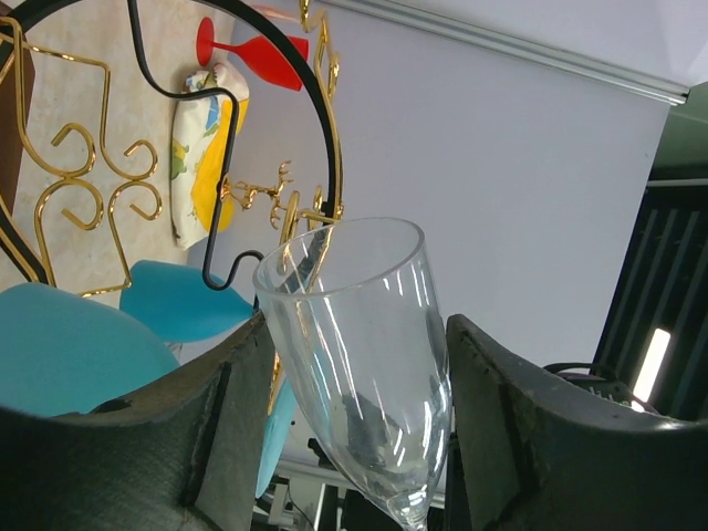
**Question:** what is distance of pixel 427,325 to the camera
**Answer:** Depth: 13.3 centimeters.

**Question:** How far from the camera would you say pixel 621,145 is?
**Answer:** It's about 93.5 centimeters away.

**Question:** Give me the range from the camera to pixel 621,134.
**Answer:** I'd say 93.1 centimeters.

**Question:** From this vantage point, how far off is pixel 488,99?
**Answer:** It's about 91.3 centimeters away.

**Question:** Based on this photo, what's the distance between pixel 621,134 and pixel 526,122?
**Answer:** My estimate is 21.3 centimeters.

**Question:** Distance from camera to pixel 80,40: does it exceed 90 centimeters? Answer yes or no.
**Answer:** no

